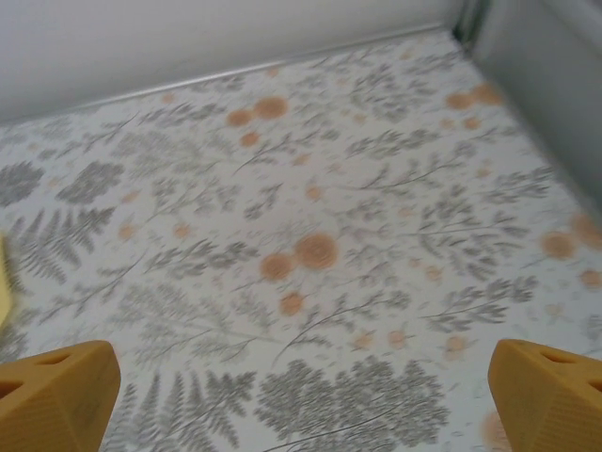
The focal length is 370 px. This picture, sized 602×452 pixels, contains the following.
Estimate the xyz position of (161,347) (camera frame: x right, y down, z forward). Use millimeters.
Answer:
(-120, 104, 315)

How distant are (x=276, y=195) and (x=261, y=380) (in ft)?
0.591

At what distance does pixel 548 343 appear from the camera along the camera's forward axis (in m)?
0.296

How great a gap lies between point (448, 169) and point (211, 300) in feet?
0.898

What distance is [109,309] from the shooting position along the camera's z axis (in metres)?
0.335

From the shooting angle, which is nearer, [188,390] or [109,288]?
[188,390]

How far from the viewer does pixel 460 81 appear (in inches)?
17.91

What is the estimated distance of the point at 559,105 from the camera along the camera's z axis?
1.410 ft

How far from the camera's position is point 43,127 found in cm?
45.9

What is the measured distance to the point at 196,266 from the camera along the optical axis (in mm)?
351

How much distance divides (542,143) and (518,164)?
0.043 metres

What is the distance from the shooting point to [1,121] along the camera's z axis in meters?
0.479

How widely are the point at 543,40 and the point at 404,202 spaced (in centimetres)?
28.8

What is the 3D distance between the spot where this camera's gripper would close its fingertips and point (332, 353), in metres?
0.223

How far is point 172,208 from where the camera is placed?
1.268ft

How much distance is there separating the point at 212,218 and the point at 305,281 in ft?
0.384

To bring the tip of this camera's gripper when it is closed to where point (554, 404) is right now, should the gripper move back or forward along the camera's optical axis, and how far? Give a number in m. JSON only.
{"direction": "back", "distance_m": 0.021}

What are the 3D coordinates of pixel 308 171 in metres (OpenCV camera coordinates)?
(0.006, -0.057, 0.399)

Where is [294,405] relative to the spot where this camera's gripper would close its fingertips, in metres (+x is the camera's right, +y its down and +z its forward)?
(-0.006, 0.105, 0.192)

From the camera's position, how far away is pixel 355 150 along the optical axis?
41.0 cm

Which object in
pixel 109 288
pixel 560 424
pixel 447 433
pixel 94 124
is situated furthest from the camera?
pixel 94 124

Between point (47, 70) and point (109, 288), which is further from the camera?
point (47, 70)

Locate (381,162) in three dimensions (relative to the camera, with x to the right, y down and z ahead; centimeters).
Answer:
(8.6, -6.8, 39.9)

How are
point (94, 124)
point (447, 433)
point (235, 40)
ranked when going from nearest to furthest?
point (447, 433) → point (94, 124) → point (235, 40)

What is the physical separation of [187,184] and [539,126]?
0.425 m

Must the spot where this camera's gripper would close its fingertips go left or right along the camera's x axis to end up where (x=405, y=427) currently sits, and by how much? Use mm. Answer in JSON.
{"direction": "right", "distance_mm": 77}

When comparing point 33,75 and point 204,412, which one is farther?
point 33,75
